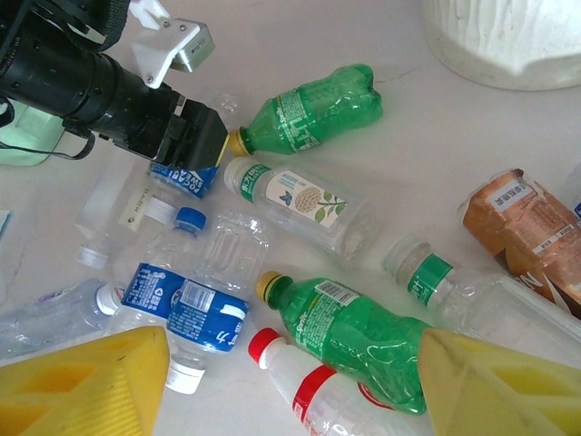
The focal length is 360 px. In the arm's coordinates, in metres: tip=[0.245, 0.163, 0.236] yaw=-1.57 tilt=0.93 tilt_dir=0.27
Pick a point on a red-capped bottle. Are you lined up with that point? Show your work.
Red-capped bottle: pixel (313, 400)
Where the gripper would land if it went straight down: (375, 363)
Gap right in the picture ≈ -0.047 m
Gap up in the picture ≈ -0.024 m
Picture right, in the arm's axes = (cos(yaw), sin(yaw)) = (cos(-1.57), sin(-1.57)) = (0.001, -1.000)
Picture up, in the arm's axes = (-sin(yaw), cos(yaw)) = (1.000, 0.001)
Move = gap right × picture right + gap up × picture up = -0.047 × (0.001, -1.000) + (-0.024) × (1.000, 0.001) = (-0.024, 0.047) m
Goal = tip + move = (0.245, 0.163) + (-0.024, 0.047) = (0.221, 0.210) m
Distance to move = √((-0.024)² + 0.047²) = 0.053 m
Lined up (within 0.02 m)? 0.053 ≥ 0.02, so no
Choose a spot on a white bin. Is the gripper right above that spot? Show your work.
White bin: pixel (508, 36)
Where the gripper would land if it went straight down: (375, 363)
Gap right in the picture ≈ 0.124 m
Gap up in the picture ≈ 0.233 m
Picture right, in the arm's axes = (cos(yaw), sin(yaw)) = (cos(-1.57), sin(-1.57)) = (0.001, -1.000)
Picture up, in the arm's axes = (-sin(yaw), cos(yaw)) = (1.000, 0.001)
Move = gap right × picture right + gap up × picture up = 0.124 × (0.001, -1.000) + 0.233 × (1.000, 0.001) = (0.233, -0.124) m
Goal = tip + move = (0.245, 0.163) + (0.233, -0.124) = (0.478, 0.039) m
Distance to move = √(0.233² + (-0.124)²) = 0.264 m
Lined up (within 0.02 m)? 0.264 ≥ 0.02, so no
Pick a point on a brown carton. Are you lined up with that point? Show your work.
Brown carton: pixel (526, 227)
Where the gripper would land if it went straight down: (375, 363)
Gap right in the picture ≈ 0.105 m
Gap up in the picture ≈ 0.083 m
Picture right, in the arm's axes = (cos(yaw), sin(yaw)) = (cos(-1.57), sin(-1.57)) = (0.001, -1.000)
Picture up, in the arm's axes = (-sin(yaw), cos(yaw)) = (1.000, 0.001)
Move = gap right × picture right + gap up × picture up = 0.105 × (0.001, -1.000) + 0.083 × (1.000, 0.001) = (0.083, -0.105) m
Goal = tip + move = (0.245, 0.163) + (0.083, -0.105) = (0.328, 0.058) m
Distance to move = √(0.083² + (-0.105)²) = 0.134 m
Lined up (within 0.02 m)? 0.134 ≥ 0.02, so no
